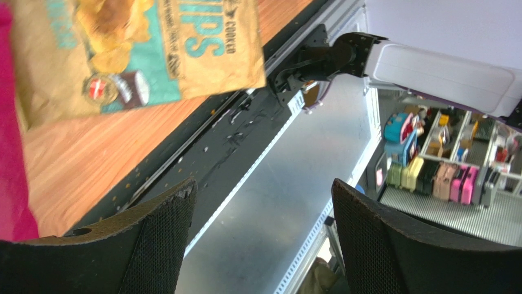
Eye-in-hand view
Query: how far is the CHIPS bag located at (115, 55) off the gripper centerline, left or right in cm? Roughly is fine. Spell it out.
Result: Left by fifteen centimetres
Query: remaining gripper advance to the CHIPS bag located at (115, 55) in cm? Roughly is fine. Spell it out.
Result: Fifteen centimetres
